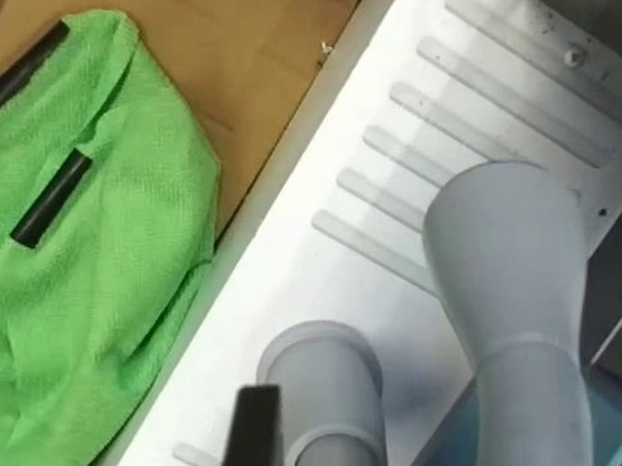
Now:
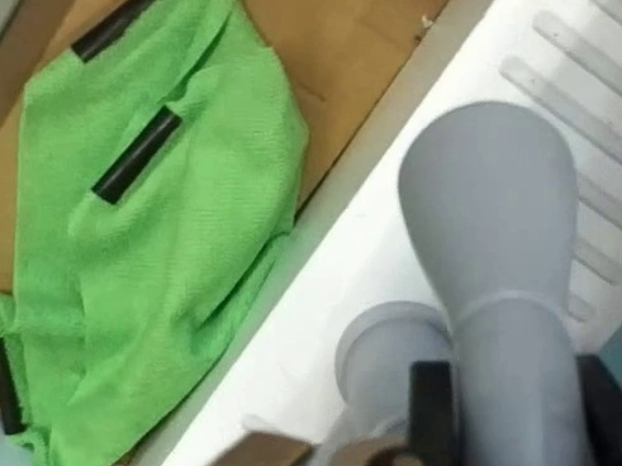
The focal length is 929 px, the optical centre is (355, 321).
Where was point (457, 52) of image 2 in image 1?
[347, 81]
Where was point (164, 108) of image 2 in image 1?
[74, 151]
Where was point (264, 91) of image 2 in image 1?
[169, 128]
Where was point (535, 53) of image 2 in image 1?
[420, 77]
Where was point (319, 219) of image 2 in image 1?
[235, 246]
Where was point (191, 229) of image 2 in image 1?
[110, 267]
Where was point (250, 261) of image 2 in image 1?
[171, 293]
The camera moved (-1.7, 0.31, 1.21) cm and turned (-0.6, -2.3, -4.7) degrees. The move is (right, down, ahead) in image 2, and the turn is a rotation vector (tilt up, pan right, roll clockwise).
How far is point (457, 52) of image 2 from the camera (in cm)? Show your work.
In image 1: (347, 81)
Lens distortion: small
With the camera's turn undone = (347, 81) rotated by (0.6, 2.3, 4.7) degrees = (404, 72)
Disparity in x = 404 - 457 = -53 px
Pixels from centre = 404 - 355 = 49 px
Depth = (focal length * move right - pixels from centre * move ahead) / disparity = (929 * (-1.7) - 49 * 1.21) / (-53) = (-1579.3 - 59.29) / (-53) = -1638.59 / (-53) = 30.9 cm
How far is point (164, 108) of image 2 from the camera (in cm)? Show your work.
In image 1: (74, 151)
Lens distortion: small
With the camera's turn undone = (74, 151) rotated by (0.6, 2.3, 4.7) degrees = (129, 122)
Disparity in x = 129 - 164 = -35 px
Pixels from centre = 129 - 355 = -226 px
Depth = (focal length * move right - pixels from centre * move ahead) / disparity = (929 * (-1.7) - (-226) * 1.21) / (-35) = (-1579.3 - (-273.46)) / (-35) = -1305.84 / (-35) = 37.3 cm
